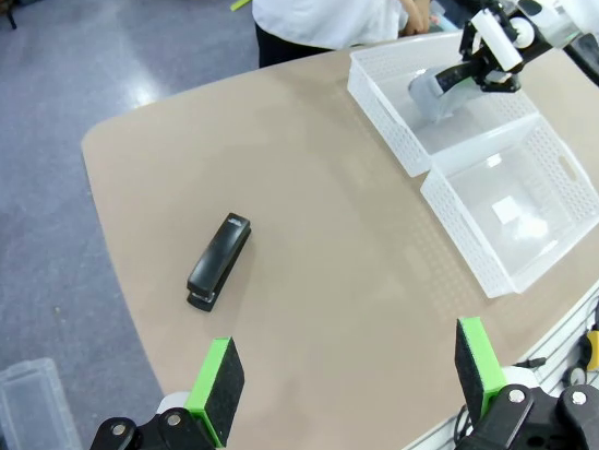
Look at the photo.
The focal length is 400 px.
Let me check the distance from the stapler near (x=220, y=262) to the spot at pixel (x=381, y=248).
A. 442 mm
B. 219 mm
B
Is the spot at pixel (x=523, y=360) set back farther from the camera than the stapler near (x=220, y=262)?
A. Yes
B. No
A
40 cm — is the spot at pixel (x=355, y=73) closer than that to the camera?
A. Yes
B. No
B
